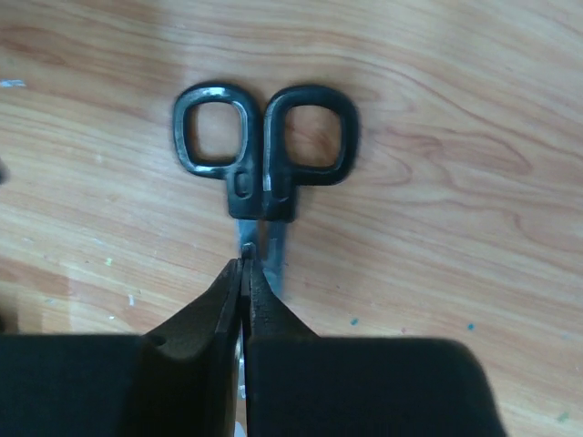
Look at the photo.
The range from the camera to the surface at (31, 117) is 13.6 cm.
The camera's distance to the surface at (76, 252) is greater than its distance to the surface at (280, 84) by 3.4 cm.
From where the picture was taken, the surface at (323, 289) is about 16.0 cm away.
